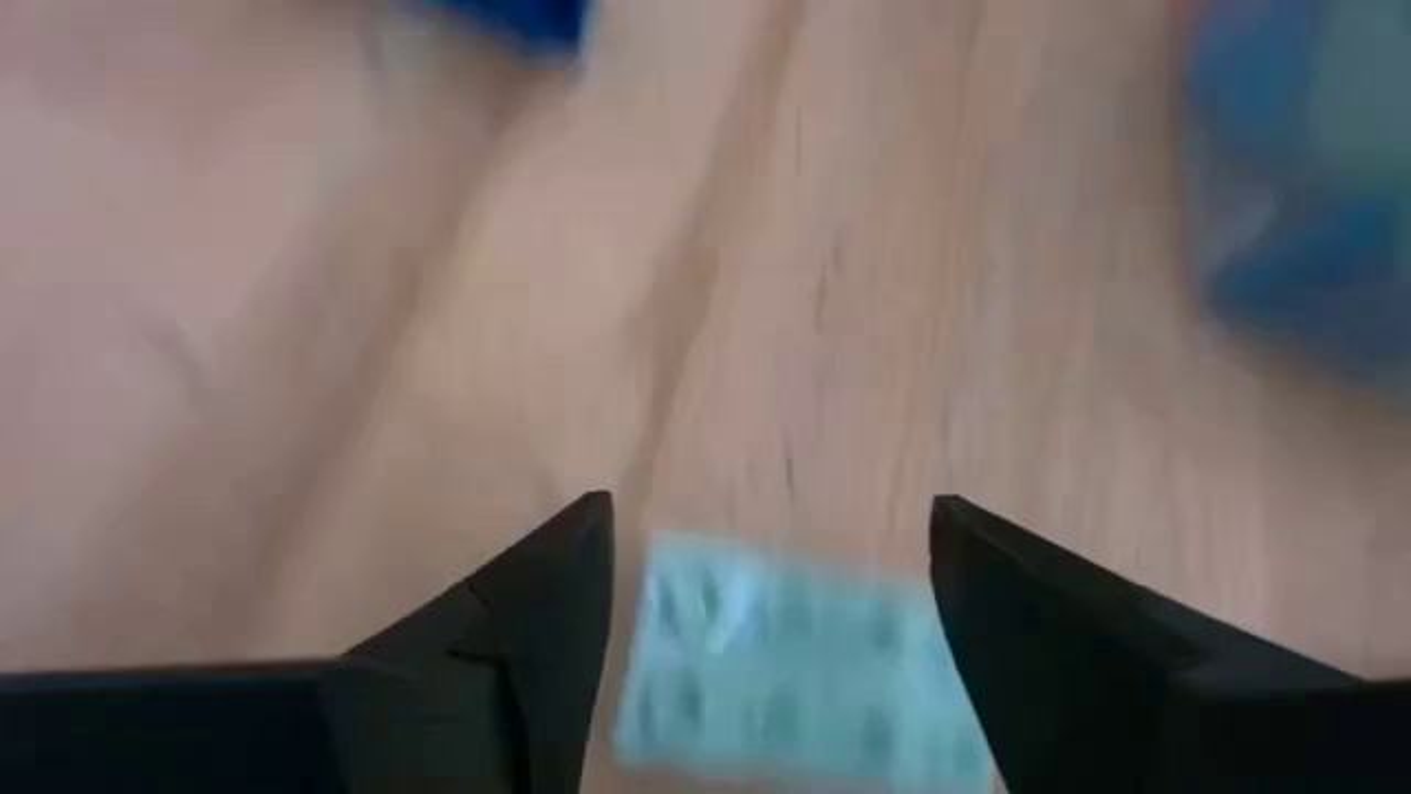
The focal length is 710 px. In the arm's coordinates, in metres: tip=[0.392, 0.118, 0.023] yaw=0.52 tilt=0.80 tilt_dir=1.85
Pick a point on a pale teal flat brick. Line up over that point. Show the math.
Pale teal flat brick: at (785, 660)
Spot straight below the gripper: (750, 543)
Error right in the image: about 0.007 m
Error up in the image: about -0.019 m
Image right, in the arm's axes = (cos(yaw), sin(yaw)) = (cos(0.52), sin(0.52)) = (0.868, 0.497)
Image up, in the arm's axes = (-sin(yaw), cos(yaw)) = (-0.497, 0.868)
Move = error right * image right + error up * image up = 0.007 * (0.868, 0.497) + (-0.019) * (-0.497, 0.868) = (0.016, -0.013) m
Goal = tip + move = (0.392, 0.118) + (0.016, -0.013) = (0.408, 0.105) m
Distance to move = sqrt(0.016^2 + (-0.013)^2) = 0.021 m
Lined up before moving (within 0.02 m)? 0.021 >= 0.02, so no
